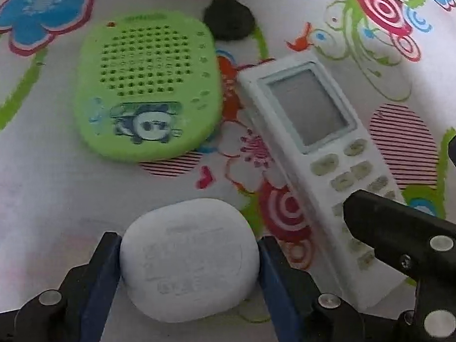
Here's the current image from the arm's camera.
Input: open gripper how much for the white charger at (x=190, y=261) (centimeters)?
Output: My estimate is 5.0 cm.
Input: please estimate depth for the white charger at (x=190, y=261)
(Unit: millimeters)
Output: The white charger at (x=190, y=261) sits about 103 mm away.
